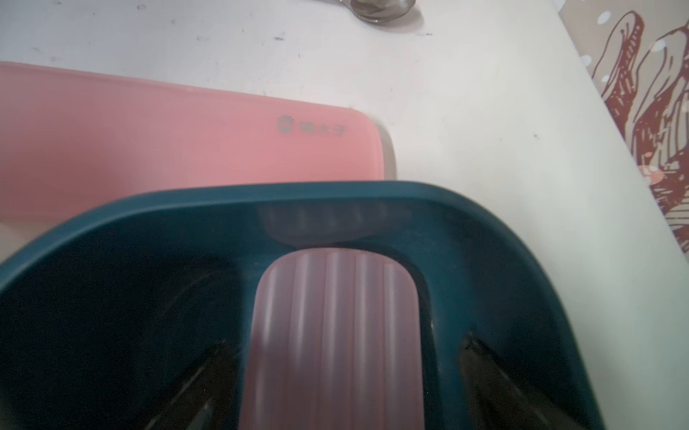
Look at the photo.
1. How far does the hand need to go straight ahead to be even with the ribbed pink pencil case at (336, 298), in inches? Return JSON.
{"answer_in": 0.6}
